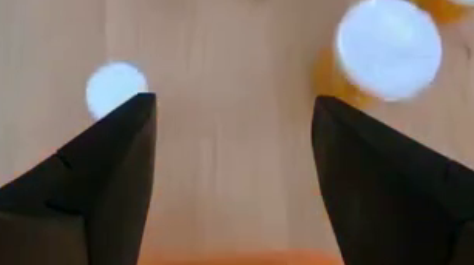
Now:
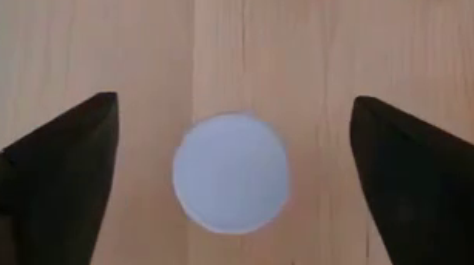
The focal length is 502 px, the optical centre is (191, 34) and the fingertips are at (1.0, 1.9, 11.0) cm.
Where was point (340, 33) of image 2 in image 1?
[198, 31]
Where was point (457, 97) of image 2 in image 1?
[270, 68]
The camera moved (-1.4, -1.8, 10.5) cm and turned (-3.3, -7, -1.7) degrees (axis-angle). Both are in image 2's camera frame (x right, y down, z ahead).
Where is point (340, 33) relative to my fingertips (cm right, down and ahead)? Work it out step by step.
Same point in image 1: (198, 31)
Lens distortion: small
Corrected for the turn = (198, 31) rotated by (3.3, 7, 1.7) degrees = (260, 3)
Parallax in x = 260 - 340 = -80 px
Pixels from centre = 260 - 191 = 69 px
Depth = (focal length · move right - pixels from centre · move ahead) / parallax = (502 · (-1.4) - 69 · 10.5) / (-80) = (-702.8 - 724.5) / (-80) = -1427.3 / (-80) = 17.8 cm
Right of the camera = (x - centre x) · depth / focal length = (340 - 191) · 17.8 / 502 = 5.3 cm
Down from the camera = (y - centre y) · depth / focal length = (33 - 34) · 17.8 / 502 = 0.0 cm
From the fingertips = (right, down, depth) - fingertips = (5.3, 0.0, 17.8) - (1.0, 1.9, 11.0) = (4.3, -1.9, 6.8) cm
Between the fingers? no
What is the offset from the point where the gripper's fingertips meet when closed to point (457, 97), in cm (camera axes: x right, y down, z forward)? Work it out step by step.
Same point in image 1: (270, 68)
Lens distortion: small
Corrected for the turn = (270, 68) rotated by (3.3, 7, 1.7) degrees = (333, 43)
Parallax in x = 333 - 457 = -124 px
Pixels from centre = 333 - 191 = 142 px
Depth = (focal length · move right - pixels from centre · move ahead) / parallax = (502 · (-1.4) - 142 · 10.5) / (-124) = (-702.8 - 1491) / (-124) = -2193.8 / (-124) = 17.7 cm
Right of the camera = (x - centre x) · depth / focal length = (457 - 191) · 17.7 / 502 = 9.4 cm
Down from the camera = (y - centre y) · depth / focal length = (97 - 34) · 17.7 / 502 = 2.2 cm
From the fingertips = (right, down, depth) - fingertips = (9.4, 2.2, 17.7) - (1.0, 1.9, 11.0) = (8.4, 0.3, 6.7) cm
Between the fingers? no
